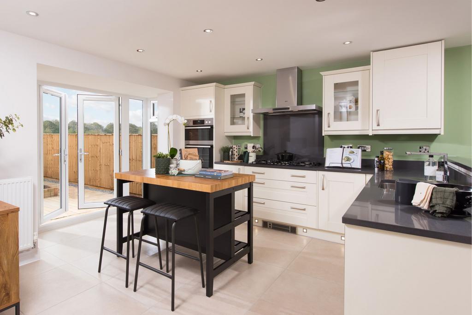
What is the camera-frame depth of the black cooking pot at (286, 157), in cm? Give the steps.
Edge pixels: (276, 156), (294, 156)
Actual span across the line of sight ≈ 27.7 cm
Span in pixels = 294 - 276 = 18 px
Focal length ≈ 270 px
Depth = focal length × actual span / span in pixels = 270 × 27.7 / 18 = 415.5 cm
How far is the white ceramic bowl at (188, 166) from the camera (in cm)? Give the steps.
Edge pixels: (178, 167), (201, 167)
Actual span across the line of sight ≈ 23.3 cm
Span in pixels = 201 - 178 = 23 px
Depth = focal length × actual span / span in pixels = 270 × 23.3 / 23 = 273.5 cm
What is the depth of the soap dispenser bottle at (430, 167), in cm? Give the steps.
Edge pixels: (431, 154), (430, 180)
Actual span across the line of sight ≈ 25.1 cm
Span in pixels = √((431 - 430)² + (180 - 154)²) = 26 px
Depth = focal length × actual span / span in pixels = 270 × 25.1 / 26 = 260.7 cm
